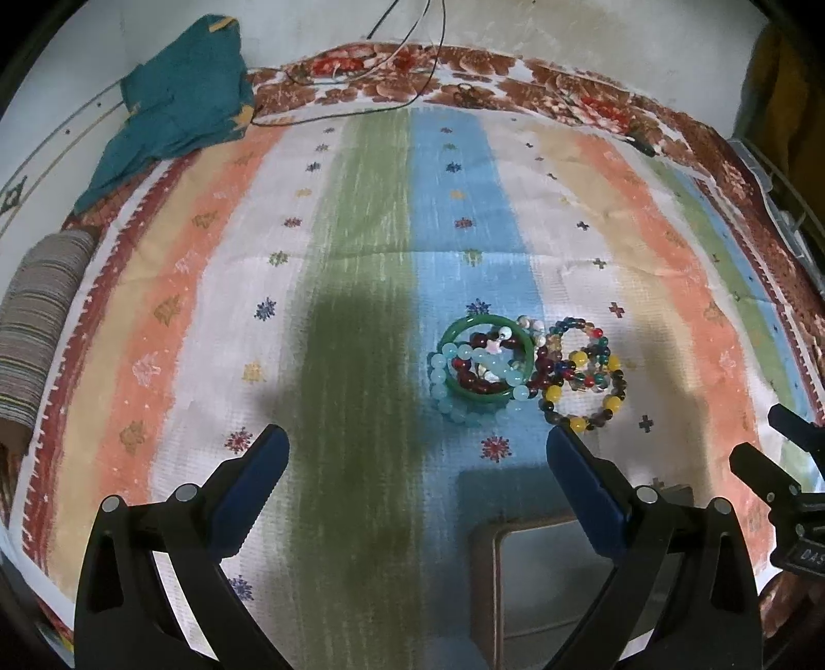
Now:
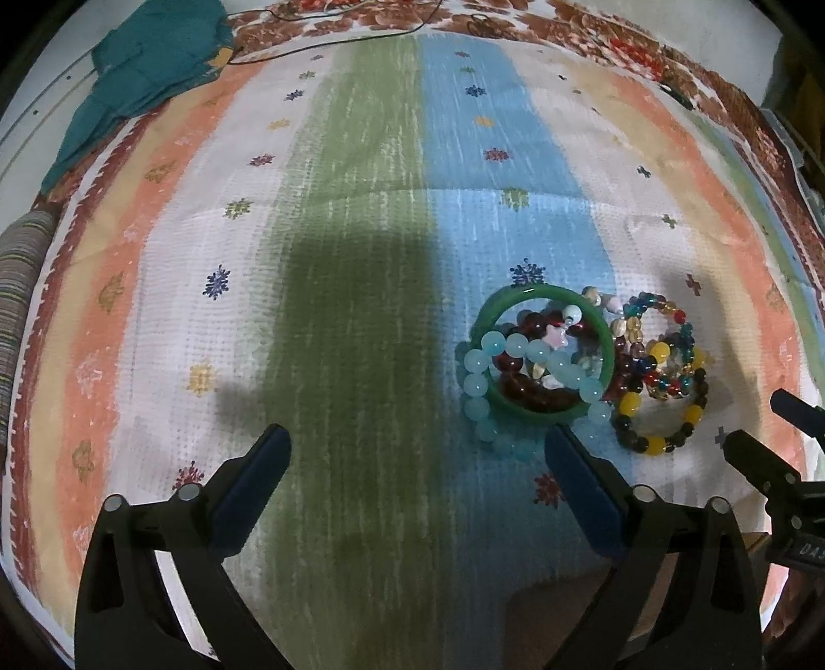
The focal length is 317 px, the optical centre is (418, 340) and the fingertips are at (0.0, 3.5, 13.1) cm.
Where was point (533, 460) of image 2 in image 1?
[480, 428]
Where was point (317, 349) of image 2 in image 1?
[338, 353]
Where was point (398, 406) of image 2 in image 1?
[390, 390]
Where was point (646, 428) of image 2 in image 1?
[567, 410]
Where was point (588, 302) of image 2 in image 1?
[518, 325]
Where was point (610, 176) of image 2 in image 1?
[551, 233]
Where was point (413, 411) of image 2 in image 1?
[399, 394]
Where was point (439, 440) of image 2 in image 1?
[415, 412]
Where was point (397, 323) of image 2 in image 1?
[390, 340]
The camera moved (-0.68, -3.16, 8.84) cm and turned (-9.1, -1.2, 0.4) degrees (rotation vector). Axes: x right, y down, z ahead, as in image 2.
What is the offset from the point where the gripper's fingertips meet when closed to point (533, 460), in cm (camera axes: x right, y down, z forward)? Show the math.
Same point in image 1: (480, 428)
Lens distortion: too large to triangulate
Depth by eye ~ 14.1 cm
Right of the camera ~ 5.7 cm
Down from the camera ~ 5.9 cm
From the fingertips = (right, down, depth) - fingertips = (5.7, 5.9, 14.1) - (0.0, 3.5, 13.1) = (5.7, 2.4, 1.0) cm
If I closed now, would that point be between the fingertips? no
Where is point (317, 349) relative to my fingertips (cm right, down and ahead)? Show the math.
Same point in image 1: (338, 353)
Lens distortion: small
With the camera's turn undone = (338, 353) rotated by (9.1, 1.2, -0.4) degrees = (344, 303)
Parallax in y = 303 - 349 = -46 px
Pixels from centre = 303 - 340 = -37 px
Depth = (focal length * move down - pixels from centre * move ahead) / parallax = (317 * (-3.16) - (-37) * 8.84) / (-46) = (-1001.72 - (-327.08)) / (-46) = -674.64 / (-46) = 14.7 cm
Right of the camera = (x - centre x) * depth / focal length = (317 - 418) * 14.7 / 317 = -4.7 cm
Down from the camera = (y - centre y) * depth / focal length = (349 - 340) * 14.7 / 317 = 0.4 cm
From the fingertips = (right, down, depth) - fingertips = (-4.7, 0.4, 14.7) - (0.0, 3.5, 13.1) = (-4.7, -3.1, 1.6) cm
If I closed now, would that point be between the fingertips? no
